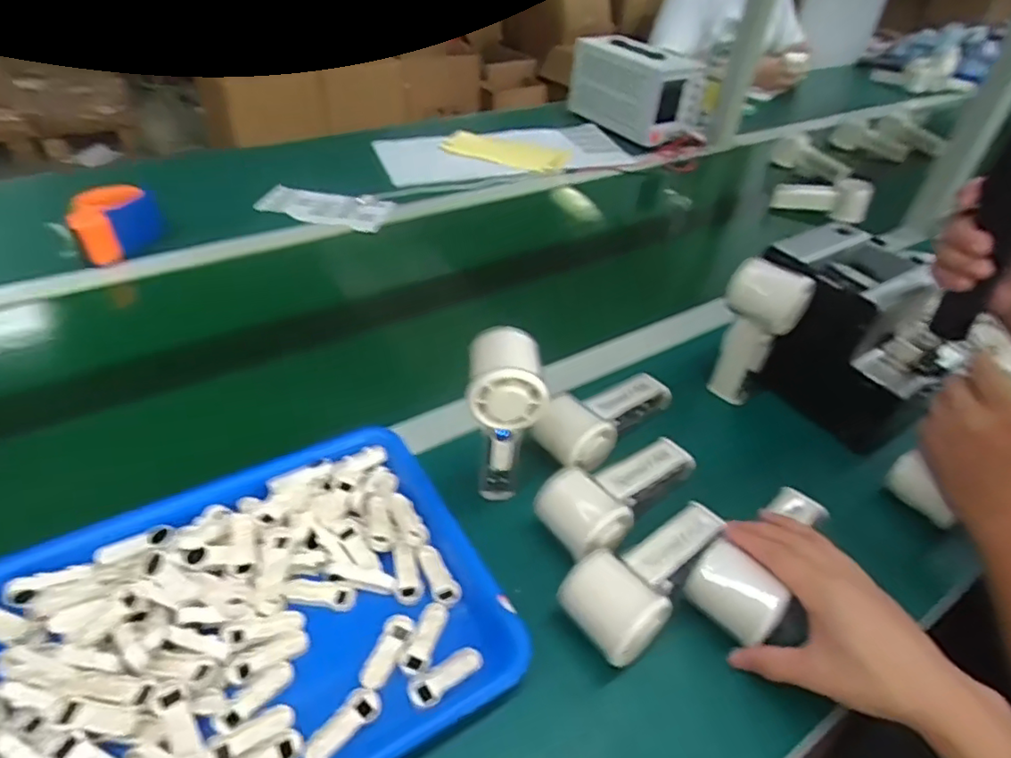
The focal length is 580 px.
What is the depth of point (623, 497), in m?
0.467
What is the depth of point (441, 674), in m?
0.384
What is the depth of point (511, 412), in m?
0.437
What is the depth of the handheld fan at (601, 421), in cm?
55.4
